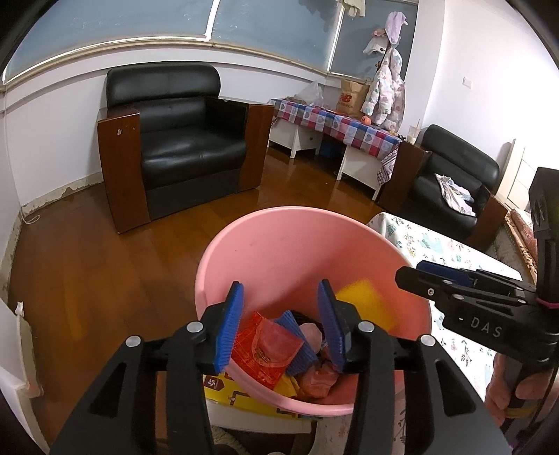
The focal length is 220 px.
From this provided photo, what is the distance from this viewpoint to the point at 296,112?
173.1 centimetres

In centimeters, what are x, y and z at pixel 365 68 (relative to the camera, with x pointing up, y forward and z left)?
(178.5, 173.9, -93.4)

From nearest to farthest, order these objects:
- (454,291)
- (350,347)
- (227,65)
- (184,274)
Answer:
(350,347) → (454,291) → (184,274) → (227,65)

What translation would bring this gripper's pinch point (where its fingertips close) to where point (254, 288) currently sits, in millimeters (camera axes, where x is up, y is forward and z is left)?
(-42, 147, 35)

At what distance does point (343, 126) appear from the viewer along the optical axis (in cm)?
149.2

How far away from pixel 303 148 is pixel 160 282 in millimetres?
1817

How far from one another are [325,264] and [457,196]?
4.613 feet

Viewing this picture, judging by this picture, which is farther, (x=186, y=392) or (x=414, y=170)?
(x=414, y=170)

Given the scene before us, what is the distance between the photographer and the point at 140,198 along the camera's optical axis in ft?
2.642

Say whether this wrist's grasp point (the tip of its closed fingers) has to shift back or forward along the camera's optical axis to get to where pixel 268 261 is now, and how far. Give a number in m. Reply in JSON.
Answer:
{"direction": "forward", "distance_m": 0.146}

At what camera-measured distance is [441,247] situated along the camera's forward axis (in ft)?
1.062

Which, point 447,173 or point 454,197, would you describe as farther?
point 447,173

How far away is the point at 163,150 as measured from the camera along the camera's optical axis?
0.805 m

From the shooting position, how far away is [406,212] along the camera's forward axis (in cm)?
134.9

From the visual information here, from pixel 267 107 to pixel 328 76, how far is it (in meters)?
1.732

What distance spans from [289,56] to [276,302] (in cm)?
223.5

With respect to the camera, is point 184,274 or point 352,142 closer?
point 184,274

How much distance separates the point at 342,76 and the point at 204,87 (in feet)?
5.538

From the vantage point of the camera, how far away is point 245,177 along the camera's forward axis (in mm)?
1218

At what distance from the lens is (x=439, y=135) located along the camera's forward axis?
54.19 inches

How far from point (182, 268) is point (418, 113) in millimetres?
2169

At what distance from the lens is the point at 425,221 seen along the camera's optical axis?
1.244 m

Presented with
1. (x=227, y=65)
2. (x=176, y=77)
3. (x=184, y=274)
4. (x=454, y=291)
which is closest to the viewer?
(x=454, y=291)

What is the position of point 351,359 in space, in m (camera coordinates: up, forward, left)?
(-0.048, 0.066, -0.026)

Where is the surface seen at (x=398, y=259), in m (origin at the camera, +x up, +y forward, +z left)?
(-0.034, 0.223, -0.138)

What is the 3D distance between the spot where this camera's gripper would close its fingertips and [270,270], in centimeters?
15.8

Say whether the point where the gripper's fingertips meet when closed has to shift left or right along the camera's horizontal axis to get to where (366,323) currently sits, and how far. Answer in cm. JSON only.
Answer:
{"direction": "right", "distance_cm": 3.6}
